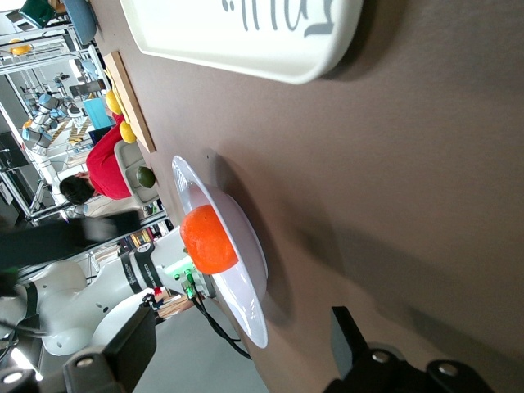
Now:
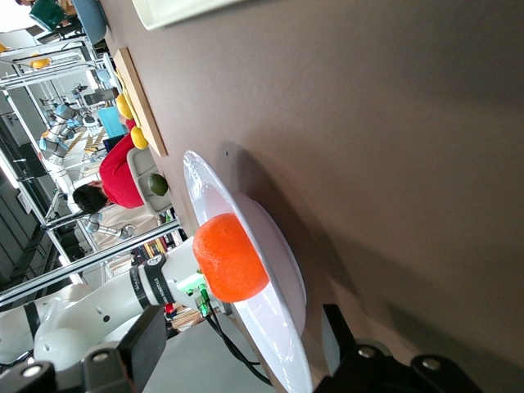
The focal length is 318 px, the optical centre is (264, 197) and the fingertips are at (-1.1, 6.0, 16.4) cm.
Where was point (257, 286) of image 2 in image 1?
[229, 261]
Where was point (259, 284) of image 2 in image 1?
[231, 260]
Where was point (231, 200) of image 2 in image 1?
[208, 195]
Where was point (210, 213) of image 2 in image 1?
[194, 204]
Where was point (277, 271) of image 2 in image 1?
[243, 251]
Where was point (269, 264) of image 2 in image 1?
[237, 245]
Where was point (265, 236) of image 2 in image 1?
[235, 223]
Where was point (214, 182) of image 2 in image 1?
[195, 180]
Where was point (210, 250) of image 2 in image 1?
[193, 233]
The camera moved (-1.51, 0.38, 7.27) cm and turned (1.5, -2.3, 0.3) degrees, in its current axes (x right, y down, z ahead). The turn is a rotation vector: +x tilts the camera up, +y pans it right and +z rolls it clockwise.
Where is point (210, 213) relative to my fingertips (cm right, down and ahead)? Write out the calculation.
Match in image 1: (194, 204)
Lens distortion: small
Corrected for the turn = (194, 204) rotated by (-1.5, 2.3, -0.3) degrees = (207, 213)
Shift in x = 207 − 210 = -3 px, too small to triangulate
Estimated depth ≈ 32.1 cm
Right of the camera = (x − centre x) × depth ÷ focal length = (210 − 264) × 32.1 ÷ 318 = -5.5 cm
Down from the camera = (y − centre y) × depth ÷ focal length = (213 − 197) × 32.1 ÷ 318 = 1.6 cm
From the fingertips = (right, down, depth) − fingertips = (-5.5, 1.6, 32.1) − (-1.1, 6.0, 16.4) = (-4.4, -4.4, 15.7) cm
Would closing now pinch that exact spot? no
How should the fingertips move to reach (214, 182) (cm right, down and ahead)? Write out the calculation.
Match in image 1: (195, 180)
Lens distortion: small
Corrected for the turn = (195, 180) rotated by (-1.5, 2.3, -0.3) degrees = (208, 189)
Shift in y = 189 − 182 = 7 px, too small to triangulate
Estimated depth ≈ 22.9 cm
Right of the camera = (x − centre x) × depth ÷ focal length = (214 − 264) × 22.9 ÷ 318 = -3.6 cm
Down from the camera = (y − centre y) × depth ÷ focal length = (182 − 197) × 22.9 ÷ 318 = -1.1 cm
From the fingertips = (right, down, depth) − fingertips = (-3.6, -1.1, 22.9) − (-1.1, 6.0, 16.4) = (-2.5, -7.1, 6.5) cm
Would closing now pinch that exact spot? no
